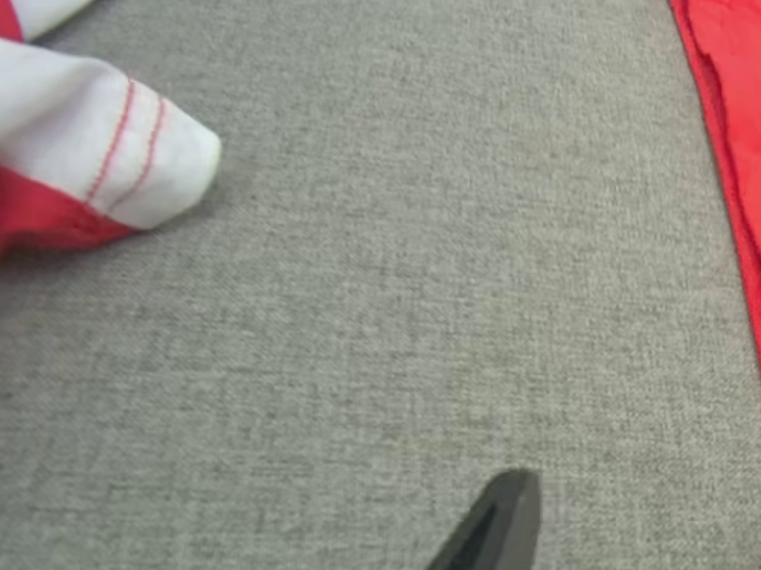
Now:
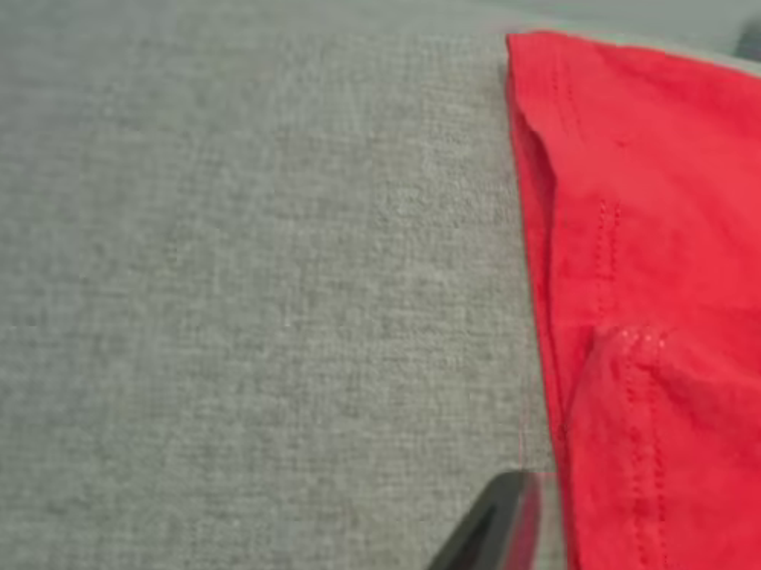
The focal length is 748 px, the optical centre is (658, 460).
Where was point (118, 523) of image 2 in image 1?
[432, 63]
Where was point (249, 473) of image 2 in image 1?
[507, 58]
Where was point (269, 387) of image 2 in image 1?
[514, 28]
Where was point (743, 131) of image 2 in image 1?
out of view
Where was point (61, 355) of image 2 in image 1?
out of view
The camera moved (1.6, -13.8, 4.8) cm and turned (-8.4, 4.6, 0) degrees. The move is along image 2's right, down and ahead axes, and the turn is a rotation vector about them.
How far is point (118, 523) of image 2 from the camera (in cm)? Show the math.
Same point in image 1: (432, 63)
Lens distortion: too large to triangulate
Depth ≈ 11.9 cm
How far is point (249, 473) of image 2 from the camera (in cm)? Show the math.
Same point in image 1: (507, 58)
Lens distortion: small
With the camera's turn undone = (507, 58) rotated by (8.4, -4.6, 0) degrees = (425, -108)
Disparity in y = -108 − 473 = -581 px
Pixels from centre = -108 − 460 = -568 px
Depth = (focal length × move down − pixels from centre × move ahead) / disparity = (748 × (-13.8) − (-568) × 4.8) / (-581) = (-10322.4 − (-2726.4)) / (-581) = -7596 / (-581) = 13.1 cm
